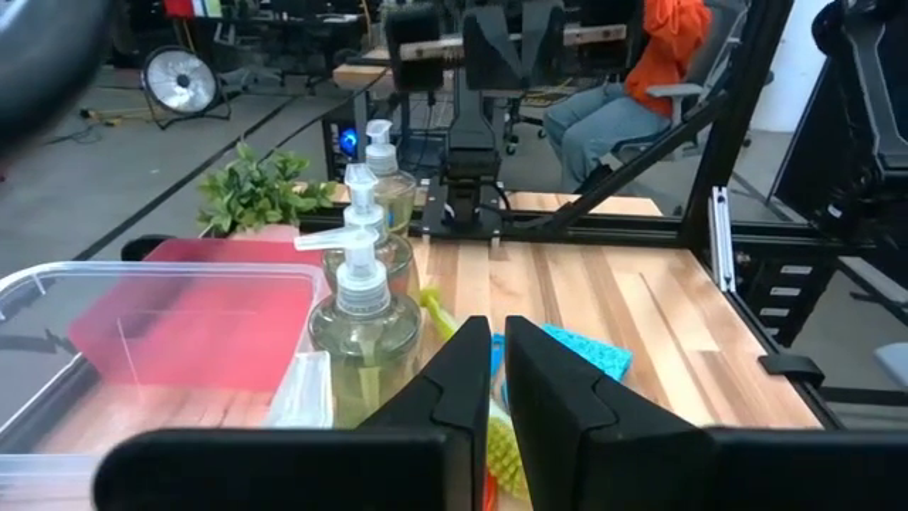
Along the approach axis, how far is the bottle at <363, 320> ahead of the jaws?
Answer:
10.7 cm.
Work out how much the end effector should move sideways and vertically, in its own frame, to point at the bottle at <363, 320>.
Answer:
Left: 5.7 cm; down: 5.1 cm.
